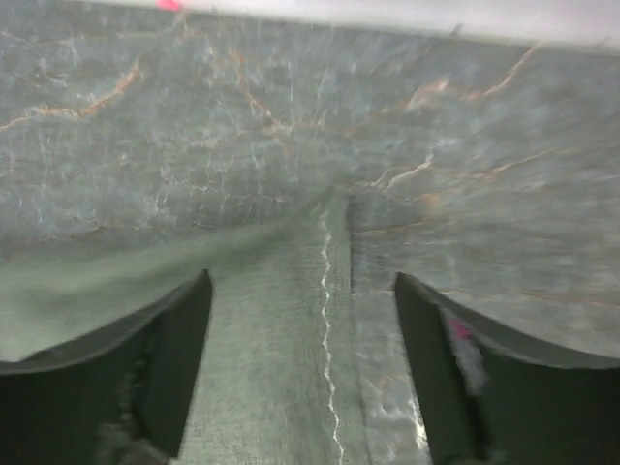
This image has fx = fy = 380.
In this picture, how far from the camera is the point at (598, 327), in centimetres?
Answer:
About 26.1cm from the camera.
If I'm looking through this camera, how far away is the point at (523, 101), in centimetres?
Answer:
Its depth is about 28.5cm.
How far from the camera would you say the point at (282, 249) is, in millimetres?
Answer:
308mm.
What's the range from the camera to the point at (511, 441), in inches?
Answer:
2.7in.
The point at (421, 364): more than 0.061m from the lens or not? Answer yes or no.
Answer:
yes
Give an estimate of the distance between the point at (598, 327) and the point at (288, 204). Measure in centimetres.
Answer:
Looks like 24.2cm.
